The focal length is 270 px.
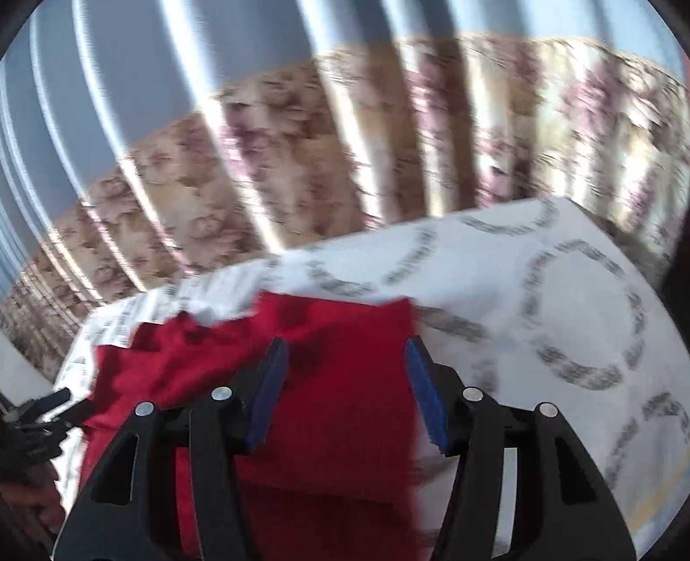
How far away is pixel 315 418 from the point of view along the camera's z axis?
161 millimetres

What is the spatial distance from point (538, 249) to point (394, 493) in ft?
0.883

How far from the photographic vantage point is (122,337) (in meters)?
0.341

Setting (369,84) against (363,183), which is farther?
(363,183)

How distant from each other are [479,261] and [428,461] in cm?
19.7

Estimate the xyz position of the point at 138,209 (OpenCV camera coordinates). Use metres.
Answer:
(-0.519, -0.175, 0.519)

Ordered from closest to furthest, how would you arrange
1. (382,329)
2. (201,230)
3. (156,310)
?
(382,329)
(156,310)
(201,230)

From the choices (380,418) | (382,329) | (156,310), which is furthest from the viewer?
(156,310)

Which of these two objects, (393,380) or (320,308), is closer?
(393,380)

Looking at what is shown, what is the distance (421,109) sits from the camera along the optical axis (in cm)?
32.6

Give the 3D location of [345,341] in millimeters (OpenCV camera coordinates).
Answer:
(1, 44, 194)

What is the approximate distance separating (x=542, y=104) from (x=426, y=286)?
404 mm

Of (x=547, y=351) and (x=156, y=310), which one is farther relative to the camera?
(x=156, y=310)

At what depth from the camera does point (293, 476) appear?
135 mm

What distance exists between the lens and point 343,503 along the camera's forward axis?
12.0 cm

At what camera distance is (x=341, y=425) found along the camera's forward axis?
154 millimetres

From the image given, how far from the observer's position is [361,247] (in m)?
0.329

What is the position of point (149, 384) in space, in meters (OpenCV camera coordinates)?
(-0.206, 0.111, 0.217)

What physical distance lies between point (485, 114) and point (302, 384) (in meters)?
0.434

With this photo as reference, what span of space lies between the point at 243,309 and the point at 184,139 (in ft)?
1.228

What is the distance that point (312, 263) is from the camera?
1.094 ft

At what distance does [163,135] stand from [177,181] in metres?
0.102

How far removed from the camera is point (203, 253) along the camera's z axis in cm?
52.7
